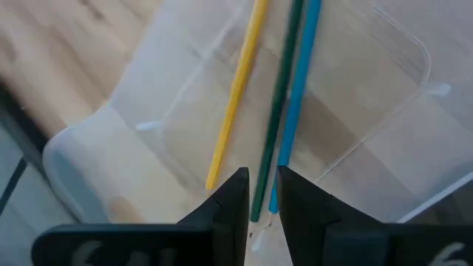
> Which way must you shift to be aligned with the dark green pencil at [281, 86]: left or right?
Right.
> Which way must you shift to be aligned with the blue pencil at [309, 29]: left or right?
Right.
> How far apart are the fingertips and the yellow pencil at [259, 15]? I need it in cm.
10.9 centimetres.
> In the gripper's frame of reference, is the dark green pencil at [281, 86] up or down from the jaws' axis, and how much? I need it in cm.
Up by 3.2 centimetres.
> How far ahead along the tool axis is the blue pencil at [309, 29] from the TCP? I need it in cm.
6.3 centimetres.
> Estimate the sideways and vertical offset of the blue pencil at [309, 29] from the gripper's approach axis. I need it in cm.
Right by 3.3 centimetres and up by 6.6 centimetres.
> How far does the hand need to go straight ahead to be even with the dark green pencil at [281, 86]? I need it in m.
0.064 metres.
